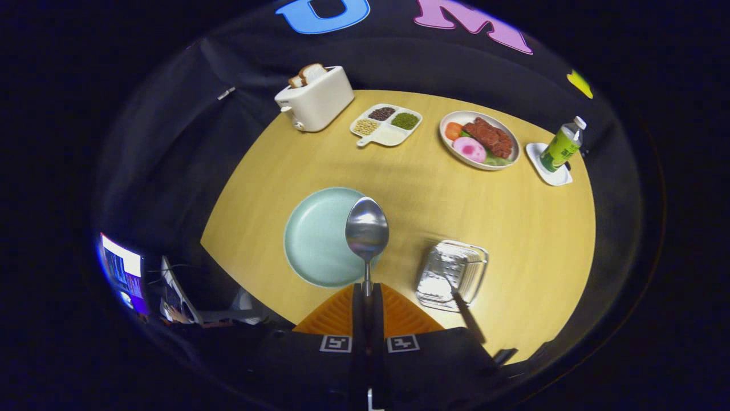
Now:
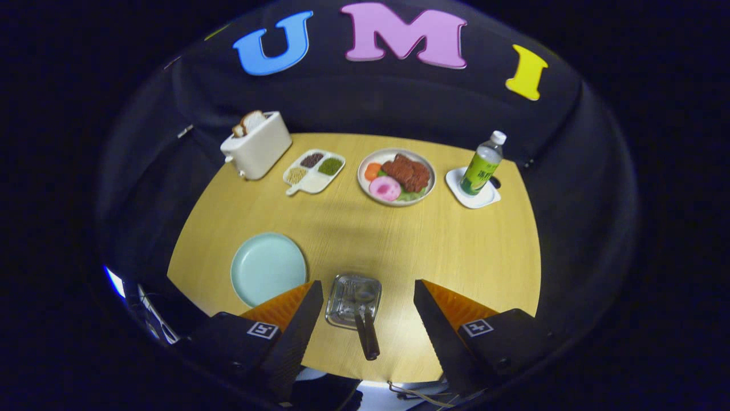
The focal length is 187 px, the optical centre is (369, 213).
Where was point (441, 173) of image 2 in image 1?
[522, 145]
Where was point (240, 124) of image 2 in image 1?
[299, 75]
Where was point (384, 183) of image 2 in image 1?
[468, 144]
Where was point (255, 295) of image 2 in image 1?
[311, 261]
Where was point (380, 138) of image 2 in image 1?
[454, 102]
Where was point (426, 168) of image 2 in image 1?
[508, 136]
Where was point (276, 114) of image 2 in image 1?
[338, 68]
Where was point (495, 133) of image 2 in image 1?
[577, 118]
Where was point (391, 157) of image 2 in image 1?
[471, 120]
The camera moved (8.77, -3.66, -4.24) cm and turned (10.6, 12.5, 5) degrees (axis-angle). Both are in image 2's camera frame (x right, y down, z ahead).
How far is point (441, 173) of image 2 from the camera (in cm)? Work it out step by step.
In image 1: (522, 145)
Lens distortion: too large to triangulate
Depth ≈ 48.0 cm
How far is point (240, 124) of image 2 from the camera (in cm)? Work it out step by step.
In image 1: (299, 75)
Lens distortion: too large to triangulate
Depth ≈ 39.8 cm
